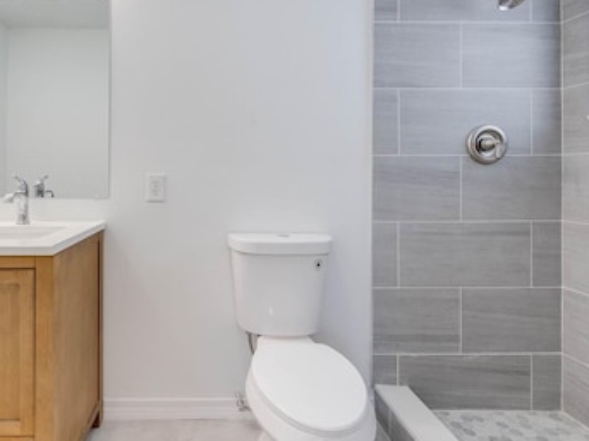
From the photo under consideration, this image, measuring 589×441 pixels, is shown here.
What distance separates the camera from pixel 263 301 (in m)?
1.77

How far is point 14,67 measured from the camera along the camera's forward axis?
1655 millimetres

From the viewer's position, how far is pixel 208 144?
1.85m

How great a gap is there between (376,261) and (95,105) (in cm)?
134

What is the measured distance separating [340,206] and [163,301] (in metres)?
0.84

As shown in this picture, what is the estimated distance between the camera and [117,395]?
187 centimetres

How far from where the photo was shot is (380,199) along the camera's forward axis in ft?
6.54

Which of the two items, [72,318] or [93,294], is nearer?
[72,318]

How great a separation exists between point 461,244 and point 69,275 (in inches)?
61.0

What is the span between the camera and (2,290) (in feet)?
3.89

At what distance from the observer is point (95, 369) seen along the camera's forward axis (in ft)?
5.77

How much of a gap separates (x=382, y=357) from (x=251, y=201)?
0.85 metres

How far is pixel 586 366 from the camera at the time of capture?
2.06 meters

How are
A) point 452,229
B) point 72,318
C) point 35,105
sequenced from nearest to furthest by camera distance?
point 72,318 < point 35,105 < point 452,229

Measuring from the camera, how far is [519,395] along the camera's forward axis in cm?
216

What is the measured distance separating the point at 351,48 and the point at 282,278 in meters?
0.99

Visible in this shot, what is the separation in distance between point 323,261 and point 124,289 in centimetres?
82

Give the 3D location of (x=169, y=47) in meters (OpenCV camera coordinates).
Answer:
(-0.52, -0.72, 1.77)

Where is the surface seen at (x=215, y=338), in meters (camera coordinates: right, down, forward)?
(-0.35, 0.49, 1.93)

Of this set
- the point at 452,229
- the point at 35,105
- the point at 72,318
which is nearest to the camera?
the point at 72,318

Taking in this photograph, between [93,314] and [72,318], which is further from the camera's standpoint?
[93,314]

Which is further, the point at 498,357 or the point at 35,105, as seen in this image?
the point at 498,357

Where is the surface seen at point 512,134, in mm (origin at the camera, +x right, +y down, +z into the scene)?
(877, -370, 2046)
